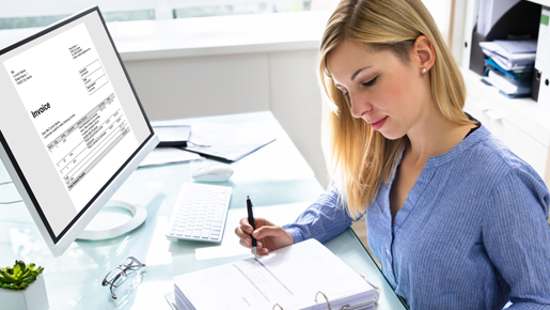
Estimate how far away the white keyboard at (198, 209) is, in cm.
136.3
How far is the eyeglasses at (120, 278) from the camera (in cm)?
114.1
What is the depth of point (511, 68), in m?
2.092
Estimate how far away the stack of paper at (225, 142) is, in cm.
180.1
